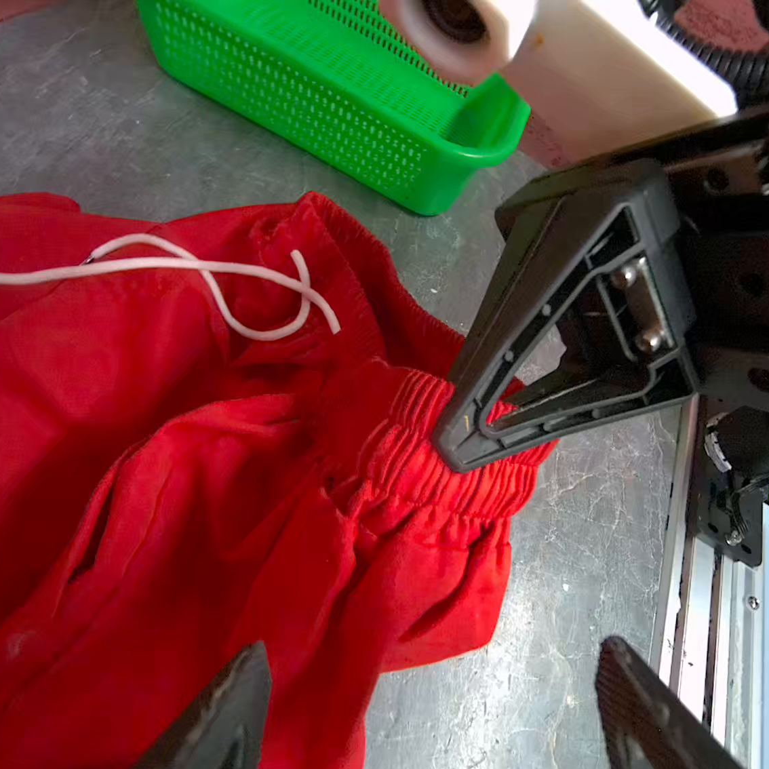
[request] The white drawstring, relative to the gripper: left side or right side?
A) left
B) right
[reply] A
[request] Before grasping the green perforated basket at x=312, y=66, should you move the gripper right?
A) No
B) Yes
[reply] A
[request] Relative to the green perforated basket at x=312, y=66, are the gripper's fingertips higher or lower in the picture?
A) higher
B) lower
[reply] B
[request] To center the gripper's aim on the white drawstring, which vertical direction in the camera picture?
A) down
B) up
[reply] B
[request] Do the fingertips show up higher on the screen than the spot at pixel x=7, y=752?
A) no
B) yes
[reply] B
